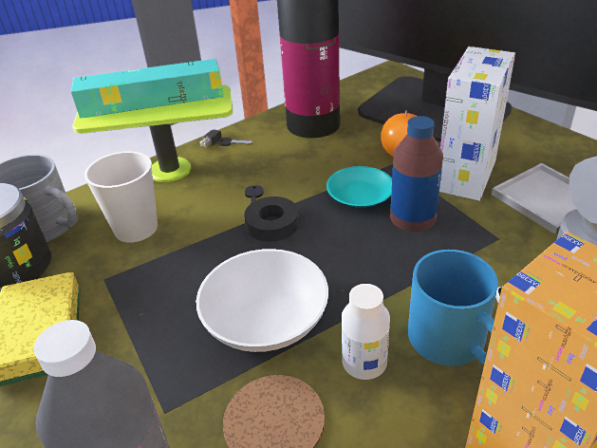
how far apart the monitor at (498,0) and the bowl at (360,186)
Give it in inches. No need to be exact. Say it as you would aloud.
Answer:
Thirteen inches.
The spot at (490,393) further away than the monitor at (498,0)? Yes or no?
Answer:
No.
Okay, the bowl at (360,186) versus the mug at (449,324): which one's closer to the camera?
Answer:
The mug.
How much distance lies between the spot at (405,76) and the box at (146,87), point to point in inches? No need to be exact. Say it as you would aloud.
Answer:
Nineteen inches.
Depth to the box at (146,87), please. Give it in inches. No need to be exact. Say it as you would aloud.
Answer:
Twenty-nine inches.
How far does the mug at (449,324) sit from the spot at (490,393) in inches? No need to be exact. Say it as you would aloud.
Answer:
Four inches.
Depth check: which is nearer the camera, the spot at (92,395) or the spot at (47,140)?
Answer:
The spot at (92,395).
